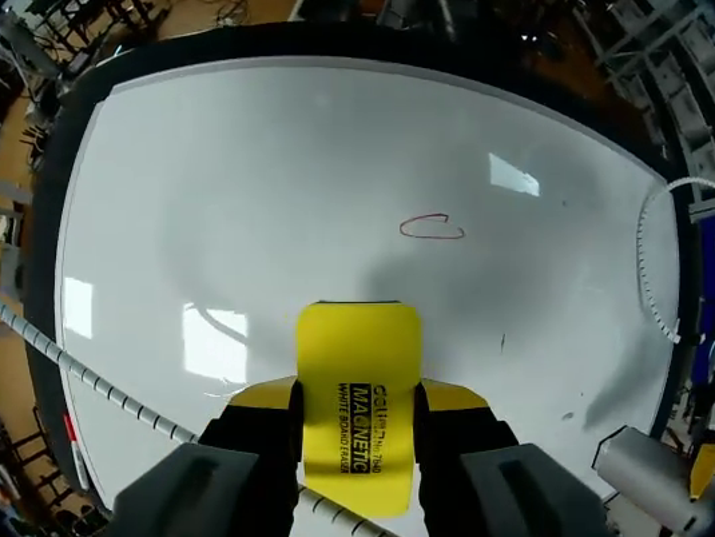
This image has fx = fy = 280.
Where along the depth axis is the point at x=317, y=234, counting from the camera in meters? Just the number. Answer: 0.196
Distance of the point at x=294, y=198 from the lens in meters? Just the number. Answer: 0.196
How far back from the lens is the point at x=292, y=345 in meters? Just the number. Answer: 0.190
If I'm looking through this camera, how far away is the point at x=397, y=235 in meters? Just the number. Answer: 0.200
